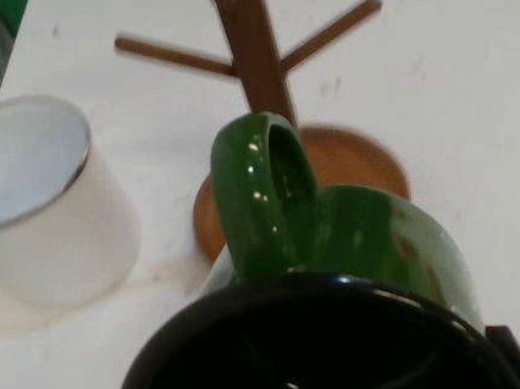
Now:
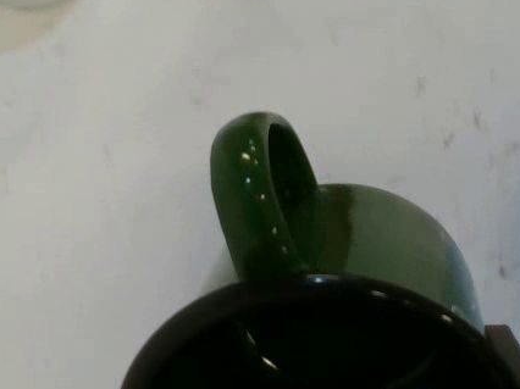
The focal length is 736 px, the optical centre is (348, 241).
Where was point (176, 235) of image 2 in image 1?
out of view
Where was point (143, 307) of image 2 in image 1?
out of view
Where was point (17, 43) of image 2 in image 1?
[9, 332]
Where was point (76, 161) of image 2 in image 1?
out of view
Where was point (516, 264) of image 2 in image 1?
out of view
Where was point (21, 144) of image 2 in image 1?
out of view
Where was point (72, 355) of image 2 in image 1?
out of view
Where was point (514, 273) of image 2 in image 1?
out of view
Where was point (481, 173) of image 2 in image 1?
out of view
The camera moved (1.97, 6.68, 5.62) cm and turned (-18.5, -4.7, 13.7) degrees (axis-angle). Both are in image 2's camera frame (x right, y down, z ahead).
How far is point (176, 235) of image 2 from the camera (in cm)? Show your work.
In image 1: out of view, so can't triangulate
Depth by eye ≈ 38.3 cm
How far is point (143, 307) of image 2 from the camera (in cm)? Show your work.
In image 1: out of view, so can't triangulate
Depth by eye ≈ 37.8 cm
